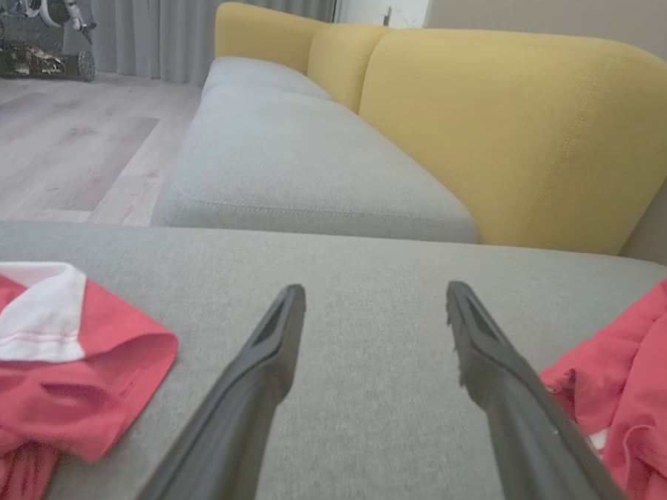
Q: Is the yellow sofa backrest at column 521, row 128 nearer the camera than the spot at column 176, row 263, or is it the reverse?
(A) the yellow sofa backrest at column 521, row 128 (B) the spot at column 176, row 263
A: B
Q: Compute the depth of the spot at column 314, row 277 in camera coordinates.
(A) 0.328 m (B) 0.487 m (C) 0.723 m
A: A
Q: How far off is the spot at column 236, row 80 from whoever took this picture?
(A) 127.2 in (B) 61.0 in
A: B
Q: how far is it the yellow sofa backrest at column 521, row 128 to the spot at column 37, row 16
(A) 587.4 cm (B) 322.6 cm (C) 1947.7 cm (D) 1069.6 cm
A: B
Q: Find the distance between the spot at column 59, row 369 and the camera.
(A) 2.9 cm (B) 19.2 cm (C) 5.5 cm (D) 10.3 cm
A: B
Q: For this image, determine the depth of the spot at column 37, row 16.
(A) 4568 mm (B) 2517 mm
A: B
